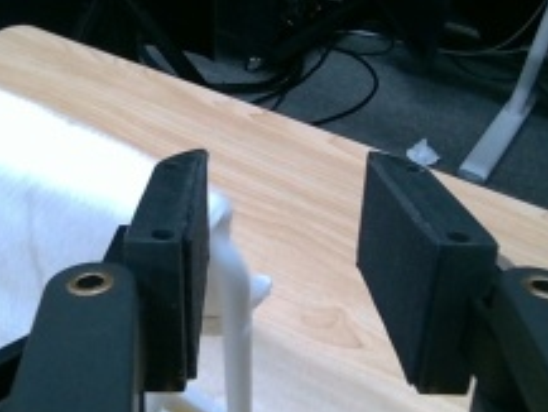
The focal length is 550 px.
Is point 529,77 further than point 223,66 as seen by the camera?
No

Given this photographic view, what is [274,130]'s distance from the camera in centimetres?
46.9

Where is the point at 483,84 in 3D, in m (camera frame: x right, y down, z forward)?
(0.666, -0.389, 1.772)

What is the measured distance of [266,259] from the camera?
14.36 inches

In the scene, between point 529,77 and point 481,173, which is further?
point 529,77

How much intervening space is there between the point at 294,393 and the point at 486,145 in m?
1.306

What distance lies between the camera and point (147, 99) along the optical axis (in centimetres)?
49.7

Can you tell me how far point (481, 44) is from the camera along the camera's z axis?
1.929m

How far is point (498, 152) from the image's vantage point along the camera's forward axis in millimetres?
1439

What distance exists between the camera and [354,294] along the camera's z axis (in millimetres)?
348

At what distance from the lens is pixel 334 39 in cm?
197.1

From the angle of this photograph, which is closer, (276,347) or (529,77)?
(276,347)

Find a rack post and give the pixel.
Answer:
(233, 304)

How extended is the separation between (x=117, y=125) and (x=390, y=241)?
41.3cm

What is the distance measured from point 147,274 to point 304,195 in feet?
1.111

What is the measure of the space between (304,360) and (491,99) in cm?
159.0

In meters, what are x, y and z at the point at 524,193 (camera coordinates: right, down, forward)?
(0.612, -0.033, 1.383)

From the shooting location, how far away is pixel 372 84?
1.743 meters
